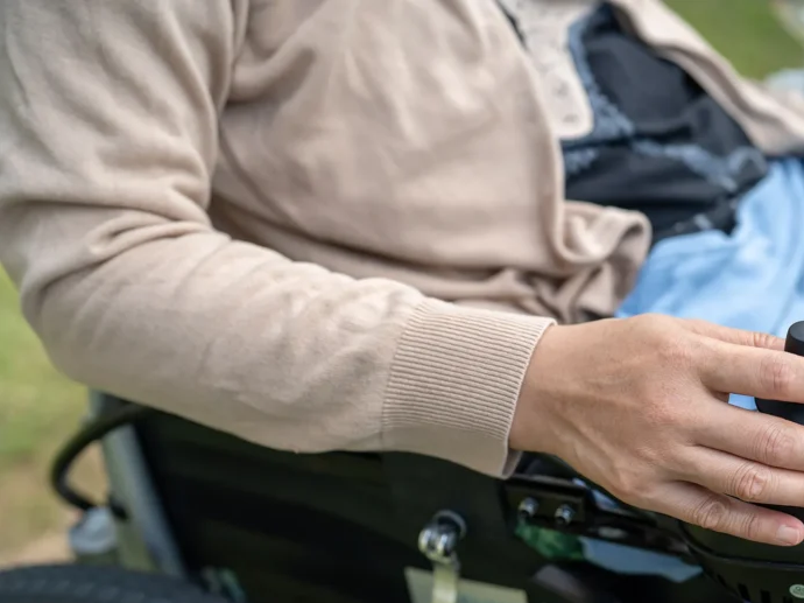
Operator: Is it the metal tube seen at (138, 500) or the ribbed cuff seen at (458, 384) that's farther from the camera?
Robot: the metal tube
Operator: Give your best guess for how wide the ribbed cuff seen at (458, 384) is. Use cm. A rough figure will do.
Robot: 8 centimeters
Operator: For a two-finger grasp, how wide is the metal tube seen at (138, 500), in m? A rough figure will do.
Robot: 0.02 meters
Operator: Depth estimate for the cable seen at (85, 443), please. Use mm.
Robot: 978 millimeters
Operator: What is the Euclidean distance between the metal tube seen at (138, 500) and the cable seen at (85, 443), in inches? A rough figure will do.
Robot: 2 inches
